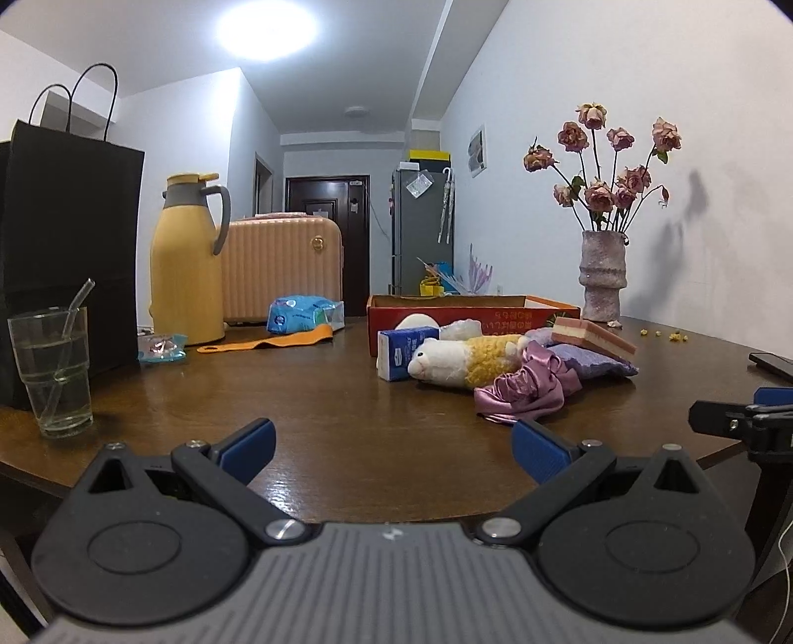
Which vertical edge of the picture, right or left, is nearest to the pink satin scrunchie?
Options: right | left
Answer: right
Suppose two grippers wait at opposite side edges of the image. Which one, left or right, has the longer reach to the pink satin scrunchie?
Options: left | right
Answer: left
